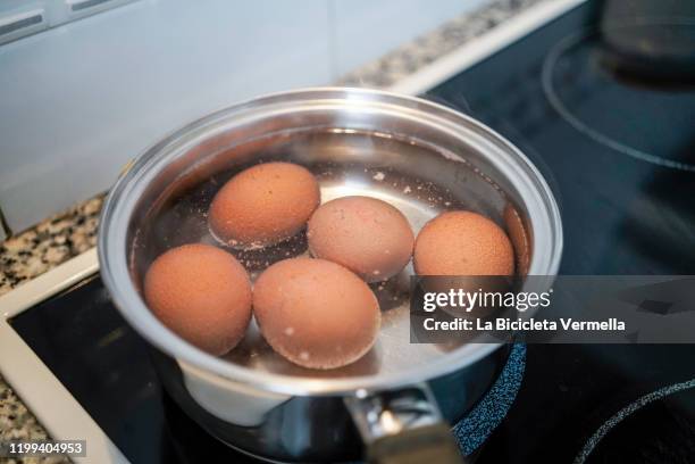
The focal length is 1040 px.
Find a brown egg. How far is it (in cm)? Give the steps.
Pixel: (316, 313)
Edges: (254, 286), (375, 339)
Apparent size = √((375 − 254)² + (339 − 286)²) = 132 px
Actual size ≈ 5.5 cm
Distance from the camera = focal length × actual size ÷ apparent size = 1040 × 5.5 ÷ 132 = 43.3 cm
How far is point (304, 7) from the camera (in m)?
0.620
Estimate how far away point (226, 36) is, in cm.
58.9
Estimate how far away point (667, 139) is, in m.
0.615
